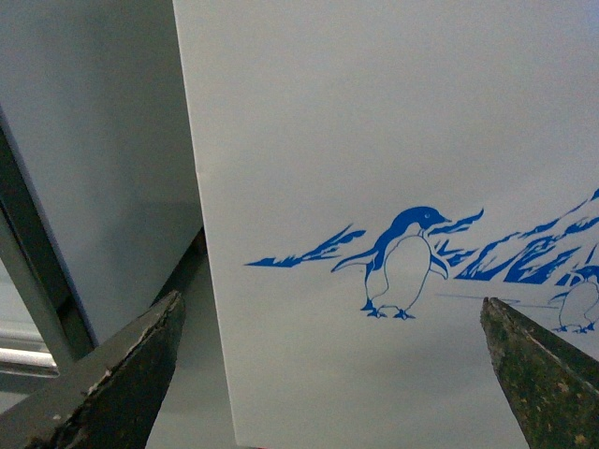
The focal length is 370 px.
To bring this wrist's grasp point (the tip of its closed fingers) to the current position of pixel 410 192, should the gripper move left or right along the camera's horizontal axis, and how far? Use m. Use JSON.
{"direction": "right", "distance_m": 0.077}

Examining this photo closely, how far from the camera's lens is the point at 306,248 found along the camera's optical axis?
0.330 meters

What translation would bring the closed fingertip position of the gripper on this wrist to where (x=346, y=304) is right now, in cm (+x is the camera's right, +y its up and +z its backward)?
(3.6, -4.9, -25.2)

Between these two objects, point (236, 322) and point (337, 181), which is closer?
point (337, 181)

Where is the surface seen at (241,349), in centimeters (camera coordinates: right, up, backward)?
(-6.3, -13.1, -40.9)

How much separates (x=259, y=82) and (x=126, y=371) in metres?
0.233

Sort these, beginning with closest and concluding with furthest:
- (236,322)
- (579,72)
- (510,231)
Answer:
(579,72)
(510,231)
(236,322)

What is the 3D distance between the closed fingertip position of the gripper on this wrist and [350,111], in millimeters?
198

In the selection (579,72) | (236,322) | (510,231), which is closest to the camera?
(579,72)

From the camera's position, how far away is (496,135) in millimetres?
259

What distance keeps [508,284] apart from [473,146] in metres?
0.131

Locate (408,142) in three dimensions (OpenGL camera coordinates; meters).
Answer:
(0.079, 0.063, -0.270)

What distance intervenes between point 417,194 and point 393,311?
0.398 ft

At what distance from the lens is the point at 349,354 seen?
1.271ft

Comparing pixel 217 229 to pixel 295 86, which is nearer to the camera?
pixel 295 86

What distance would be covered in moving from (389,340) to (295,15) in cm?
29.3

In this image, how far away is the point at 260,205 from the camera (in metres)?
0.315

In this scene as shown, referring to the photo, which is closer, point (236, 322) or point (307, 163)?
point (307, 163)

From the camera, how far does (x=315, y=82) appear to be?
261 mm

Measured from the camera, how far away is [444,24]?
23.0 centimetres

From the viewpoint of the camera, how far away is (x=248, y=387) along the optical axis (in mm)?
441

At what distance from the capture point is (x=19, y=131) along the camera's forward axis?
42.7 centimetres

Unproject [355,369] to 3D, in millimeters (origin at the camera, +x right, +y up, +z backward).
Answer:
(60, -148, -396)

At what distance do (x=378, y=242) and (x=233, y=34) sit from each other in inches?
7.52

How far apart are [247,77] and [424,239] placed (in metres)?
0.186

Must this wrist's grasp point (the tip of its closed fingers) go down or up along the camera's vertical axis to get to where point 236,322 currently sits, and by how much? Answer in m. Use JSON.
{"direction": "down", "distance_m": 0.075}

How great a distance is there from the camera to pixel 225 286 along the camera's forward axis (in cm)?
36.8
